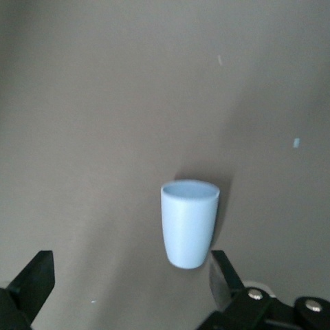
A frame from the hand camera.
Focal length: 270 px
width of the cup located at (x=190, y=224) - 7.4 cm
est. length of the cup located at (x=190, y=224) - 13.2 cm
